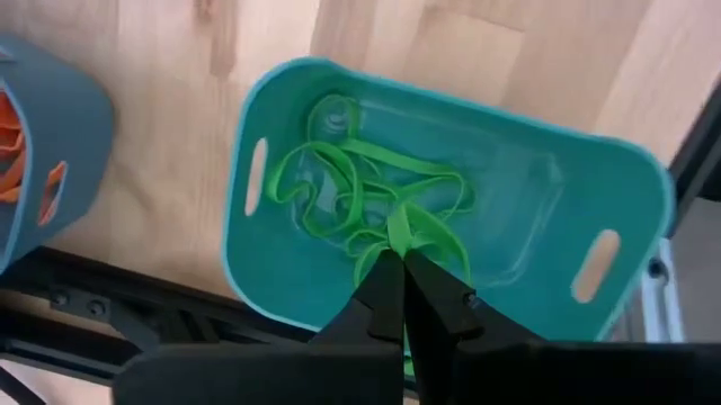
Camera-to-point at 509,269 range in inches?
7.8

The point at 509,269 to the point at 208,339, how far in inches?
6.6

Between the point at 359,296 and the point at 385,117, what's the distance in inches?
5.0

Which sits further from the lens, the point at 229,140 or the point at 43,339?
point at 43,339

